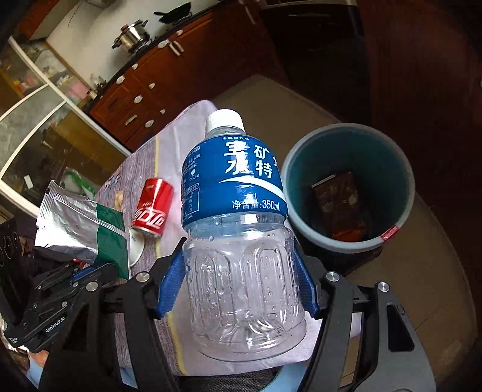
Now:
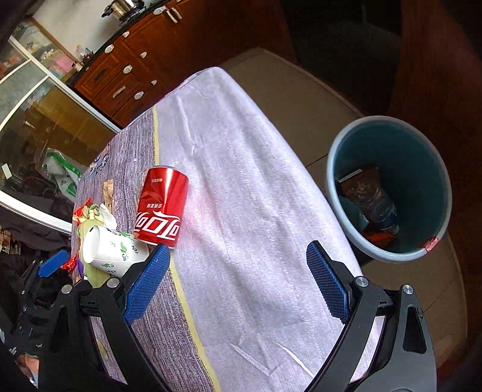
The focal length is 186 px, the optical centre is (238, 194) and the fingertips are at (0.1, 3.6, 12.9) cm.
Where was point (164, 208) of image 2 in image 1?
[153, 205]
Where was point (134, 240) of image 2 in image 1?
[133, 232]
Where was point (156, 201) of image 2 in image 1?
[148, 201]
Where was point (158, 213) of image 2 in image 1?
[148, 208]
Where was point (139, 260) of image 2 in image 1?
[135, 246]
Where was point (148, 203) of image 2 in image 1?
[143, 203]
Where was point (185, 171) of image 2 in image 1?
[173, 183]
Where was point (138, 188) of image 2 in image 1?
[140, 196]
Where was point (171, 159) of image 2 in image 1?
[165, 175]
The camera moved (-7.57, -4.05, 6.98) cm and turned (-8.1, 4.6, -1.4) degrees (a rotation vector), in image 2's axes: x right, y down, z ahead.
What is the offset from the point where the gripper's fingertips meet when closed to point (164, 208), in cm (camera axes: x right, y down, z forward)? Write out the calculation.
In image 1: (153, 205)
Lens distortion: small
Corrected for the turn = (153, 205) rotated by (8.1, -4.6, 1.4) degrees = (134, 176)
Parallax in y = 176 - 208 = -32 px
Pixels from centre = 176 - 194 = -18 px
Depth = (focal length * move down - pixels from centre * move ahead) / parallax = (186 * (-4.05) - (-18) * 6.98) / (-32) = (-753.3 - (-125.64)) / (-32) = -627.66 / (-32) = 19.6 cm
Right of the camera ≈ -8.3 cm
Down from the camera ≈ 1.5 cm
From the fingertips = (right, down, depth) - fingertips = (-8.3, 1.5, 19.6) - (0.1, 3.6, 12.9) = (-8.4, -2.1, 6.7) cm
If I closed now, would that point be between the fingertips? no
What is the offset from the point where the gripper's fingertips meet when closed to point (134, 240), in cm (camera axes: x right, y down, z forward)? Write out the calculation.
In image 1: (133, 232)
Lens distortion: large, but it has little effect on this depth
Corrected for the turn = (133, 232) rotated by (8.1, -4.6, 1.4) degrees = (114, 204)
Parallax in y = 204 - 240 = -36 px
Pixels from centre = 204 - 194 = 10 px
Depth = (focal length * move down - pixels from centre * move ahead) / parallax = (186 * (-4.05) - 10 * 6.98) / (-36) = (-753.3 - 69.8) / (-36) = -823.1 / (-36) = 22.9 cm
Right of the camera ≈ -14.7 cm
Down from the camera ≈ 6.5 cm
From the fingertips = (right, down, depth) - fingertips = (-14.7, 6.5, 22.9) - (0.1, 3.6, 12.9) = (-14.8, 2.9, 10.0) cm
If I closed now, would that point be between the fingertips? no
